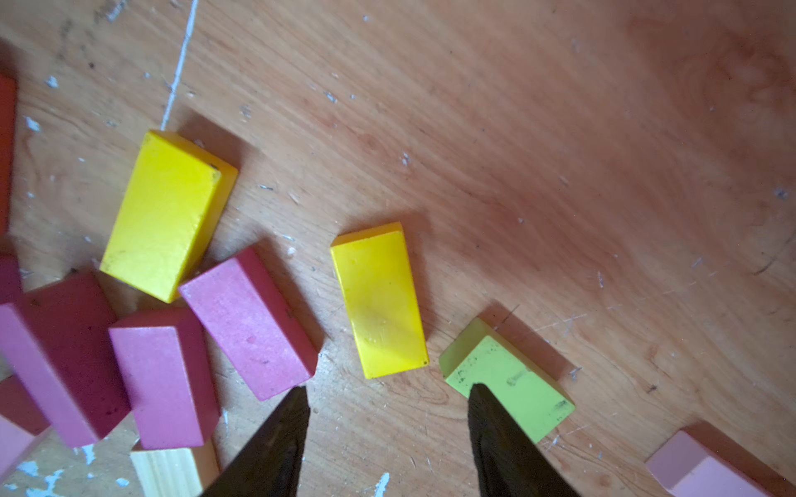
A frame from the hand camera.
Where's the magenta block near (236, 301) relative to you, gripper frame, all three ways (mm)? Use signs: + is right and up and forward.
=> -65, 16, 31
Is 38 mm more than the distance from the fingertips to the wood block near (479, 359)? Return a boolean.
=> False
The yellow block near (180, 182): offset from the fingertips, in the hand frame (mm)? Positive means right and up and forward.
=> -79, 61, 40
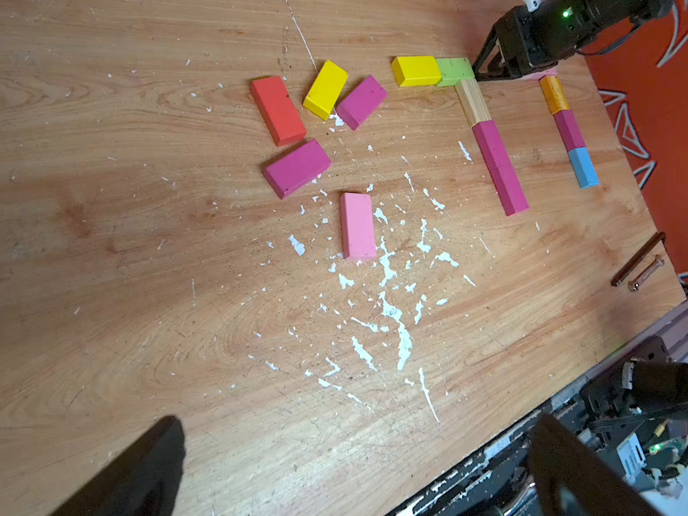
Where's the red block near (270, 94) relative to you, gripper frame, all three ways (mm)? Count right and up and forward as positive.
=> -82, 52, 290
Is 100 mm more than the distance from the fingertips to the magenta rectangular block near (305, 163)? Return a boolean.
=> False
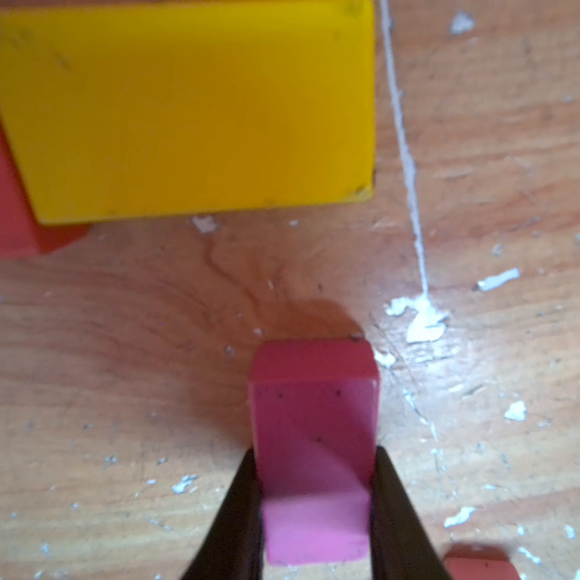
Where's the magenta block near (311, 379) relative to you, gripper frame, all three ways (mm)? Use signs: + is right and up and forward.
=> -2, 38, -8
Is 170 mm more than the distance from the fingertips to the yellow block near (166, 107)? Return a boolean.
=> True
